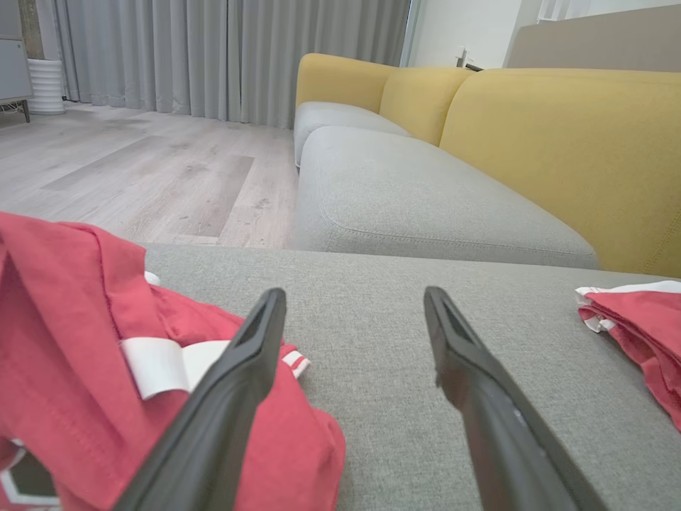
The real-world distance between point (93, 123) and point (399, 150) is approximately 240.4 centimetres.
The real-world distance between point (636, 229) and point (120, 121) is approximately 312.4 centimetres.
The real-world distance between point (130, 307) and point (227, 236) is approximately 108.5 centimetres.
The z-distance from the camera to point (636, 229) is 63.9 centimetres.
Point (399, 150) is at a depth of 109.3 centimetres.
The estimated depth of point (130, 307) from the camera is 15.0 centimetres.
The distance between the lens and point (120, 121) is 263.5 centimetres.
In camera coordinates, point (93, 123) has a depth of 244.8 centimetres.
